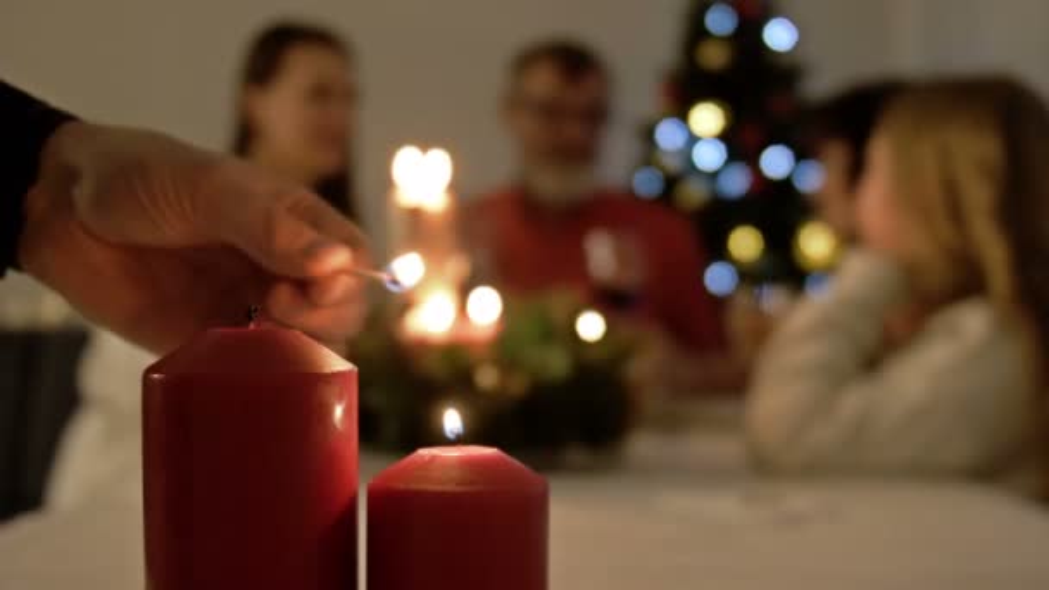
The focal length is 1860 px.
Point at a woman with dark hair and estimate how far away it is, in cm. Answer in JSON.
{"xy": [301, 109], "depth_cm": 296.1}
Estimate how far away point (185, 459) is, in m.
1.498
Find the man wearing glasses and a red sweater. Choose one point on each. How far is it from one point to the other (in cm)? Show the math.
Man wearing glasses: pixel (584, 211), depth ≈ 422.2 cm
Red sweater: pixel (565, 261), depth ≈ 410.6 cm
Difference across the image ≈ 12.4 cm
Depth difference = 422.2 - 410.6 = 11.6 cm
Distance = √(difference across the image² + depth difference²) = √(12.4² + 11.6²) = 17.0 cm
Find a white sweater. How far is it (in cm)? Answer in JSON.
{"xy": [891, 390], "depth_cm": 259.5}
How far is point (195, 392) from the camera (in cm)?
149.4
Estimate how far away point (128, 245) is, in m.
1.713
